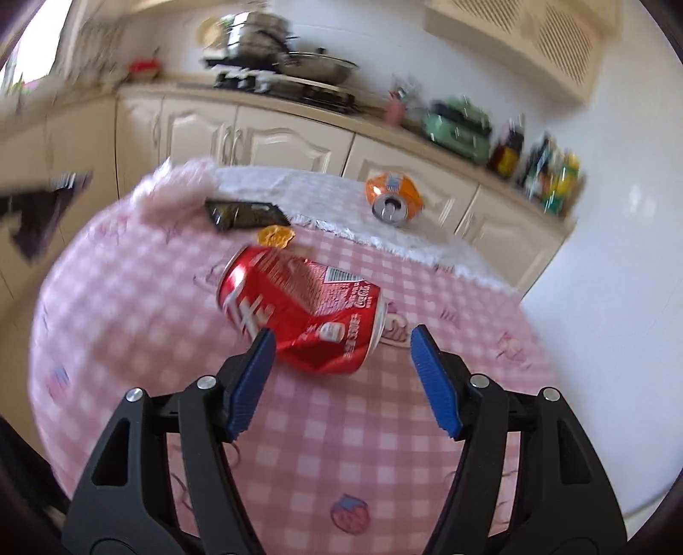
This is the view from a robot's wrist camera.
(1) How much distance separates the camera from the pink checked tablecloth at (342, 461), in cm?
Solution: 12.4
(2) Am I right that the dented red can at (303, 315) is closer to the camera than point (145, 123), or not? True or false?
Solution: true
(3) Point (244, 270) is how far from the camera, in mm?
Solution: 149
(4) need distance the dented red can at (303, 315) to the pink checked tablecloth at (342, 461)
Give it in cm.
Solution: 9.4
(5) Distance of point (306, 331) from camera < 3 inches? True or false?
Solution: false
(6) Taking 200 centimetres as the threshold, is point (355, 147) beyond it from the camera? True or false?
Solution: false
